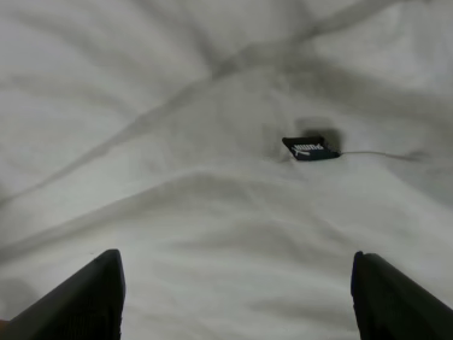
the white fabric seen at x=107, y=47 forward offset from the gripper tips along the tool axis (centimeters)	12
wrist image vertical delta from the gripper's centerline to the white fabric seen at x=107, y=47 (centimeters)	up: 3
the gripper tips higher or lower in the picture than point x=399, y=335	higher
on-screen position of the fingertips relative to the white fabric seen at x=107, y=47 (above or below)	below
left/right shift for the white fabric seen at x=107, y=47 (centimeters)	left: 7
